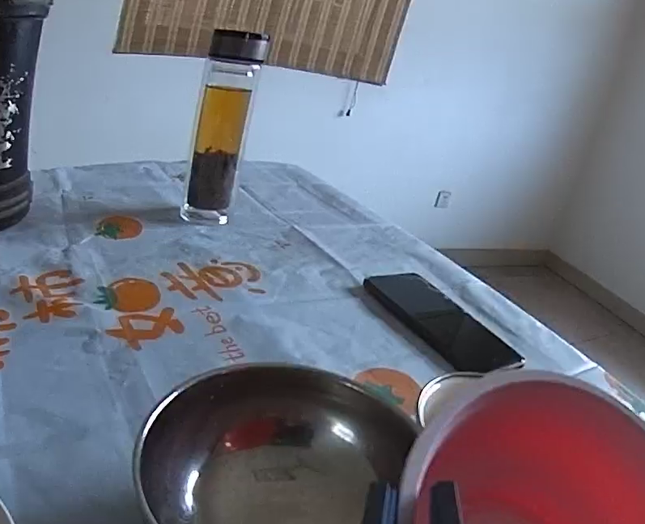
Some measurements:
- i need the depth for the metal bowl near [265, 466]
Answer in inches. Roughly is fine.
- ~8 inches
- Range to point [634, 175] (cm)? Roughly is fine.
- ~283 centimetres
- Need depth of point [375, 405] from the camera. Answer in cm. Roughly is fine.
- ~23 centimetres
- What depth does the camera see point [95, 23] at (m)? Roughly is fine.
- ~1.47 metres
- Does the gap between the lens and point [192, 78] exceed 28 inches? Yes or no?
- yes
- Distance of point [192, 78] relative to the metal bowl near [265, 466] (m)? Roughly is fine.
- ~1.81 metres
